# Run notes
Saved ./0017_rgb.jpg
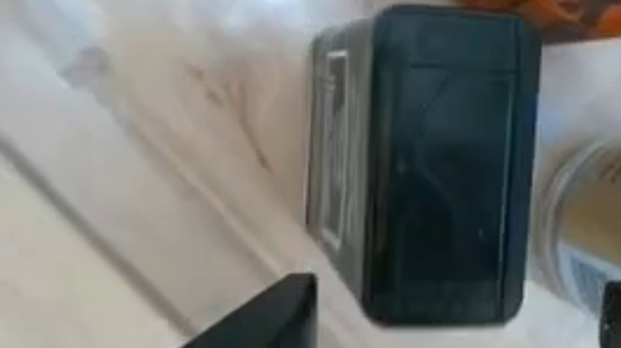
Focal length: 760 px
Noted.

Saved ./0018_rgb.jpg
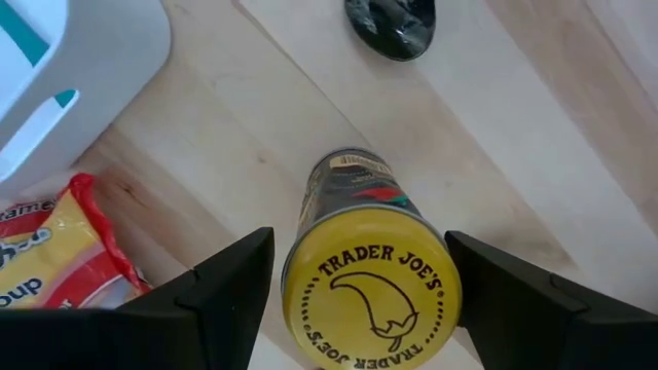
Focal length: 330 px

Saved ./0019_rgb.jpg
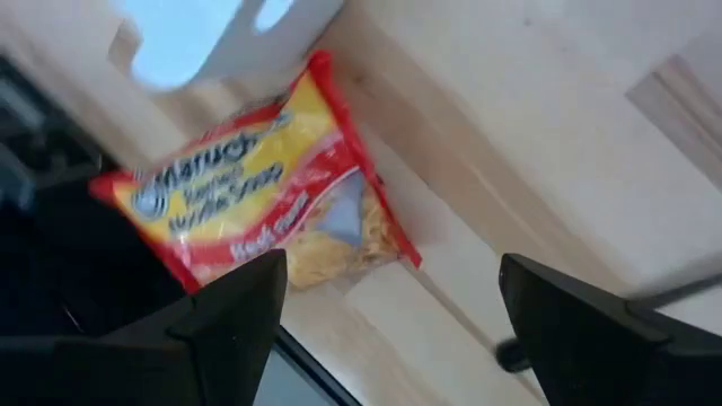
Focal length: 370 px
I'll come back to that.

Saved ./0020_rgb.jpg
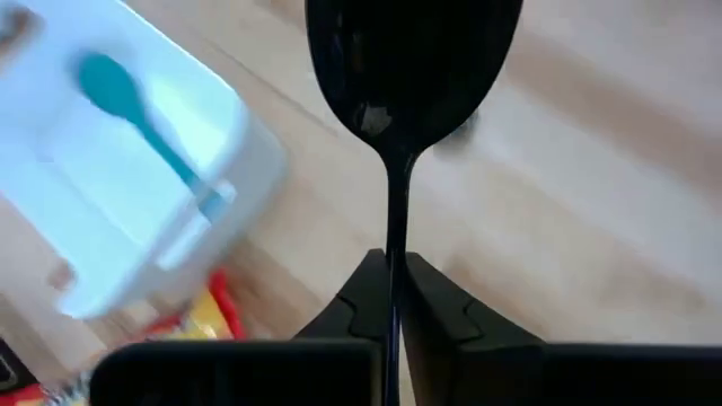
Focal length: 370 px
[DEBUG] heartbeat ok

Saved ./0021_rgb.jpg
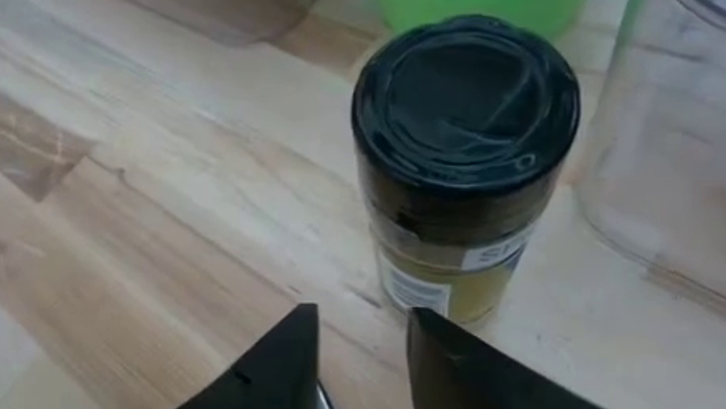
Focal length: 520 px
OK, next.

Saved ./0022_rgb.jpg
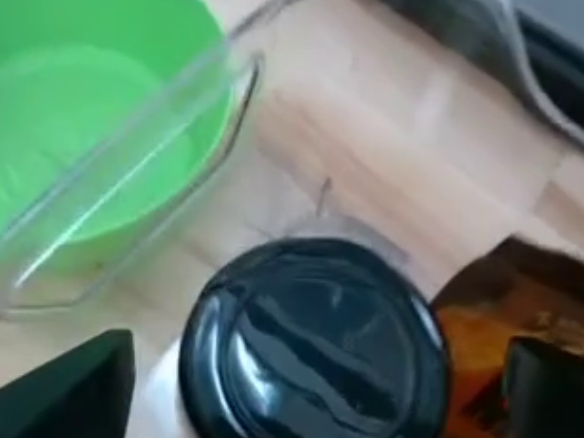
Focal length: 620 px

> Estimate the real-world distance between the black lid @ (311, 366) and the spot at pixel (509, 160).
approx. 7.5 inches
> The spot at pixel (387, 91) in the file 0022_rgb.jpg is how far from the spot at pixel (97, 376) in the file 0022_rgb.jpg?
approx. 8.2 inches
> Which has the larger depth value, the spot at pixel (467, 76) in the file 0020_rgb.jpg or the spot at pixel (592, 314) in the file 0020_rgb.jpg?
the spot at pixel (592, 314) in the file 0020_rgb.jpg
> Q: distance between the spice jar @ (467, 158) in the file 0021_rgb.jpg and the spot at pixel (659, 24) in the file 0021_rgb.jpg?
approx. 7.6 inches
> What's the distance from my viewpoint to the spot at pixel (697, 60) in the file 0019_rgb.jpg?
approx. 5.8 inches
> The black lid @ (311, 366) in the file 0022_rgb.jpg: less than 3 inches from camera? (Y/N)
N
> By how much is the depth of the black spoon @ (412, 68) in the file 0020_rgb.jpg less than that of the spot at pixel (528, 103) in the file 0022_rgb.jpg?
7.4 inches
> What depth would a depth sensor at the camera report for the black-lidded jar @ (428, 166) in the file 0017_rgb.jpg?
approx. 5.2 inches
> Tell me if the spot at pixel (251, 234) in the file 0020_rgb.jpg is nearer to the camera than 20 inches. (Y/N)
Y
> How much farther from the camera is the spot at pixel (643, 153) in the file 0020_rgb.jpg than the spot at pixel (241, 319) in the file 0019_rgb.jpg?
5.5 inches
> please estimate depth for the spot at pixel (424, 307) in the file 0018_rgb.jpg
approx. 3.3 inches
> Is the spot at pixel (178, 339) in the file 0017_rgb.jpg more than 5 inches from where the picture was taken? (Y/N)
Y
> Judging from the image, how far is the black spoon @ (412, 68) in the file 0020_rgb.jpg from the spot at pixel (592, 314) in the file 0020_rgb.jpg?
approx. 7.8 inches
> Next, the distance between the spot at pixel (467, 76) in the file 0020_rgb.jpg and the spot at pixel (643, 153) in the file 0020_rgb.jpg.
approx. 7.6 inches
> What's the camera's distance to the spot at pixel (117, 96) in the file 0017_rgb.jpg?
approx. 8.2 inches
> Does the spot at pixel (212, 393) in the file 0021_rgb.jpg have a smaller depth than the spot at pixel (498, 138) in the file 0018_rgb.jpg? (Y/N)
Y
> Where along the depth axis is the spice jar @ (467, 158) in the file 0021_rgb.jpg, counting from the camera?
approx. 4.0 inches
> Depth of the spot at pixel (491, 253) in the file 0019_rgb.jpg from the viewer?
approx. 7.6 inches
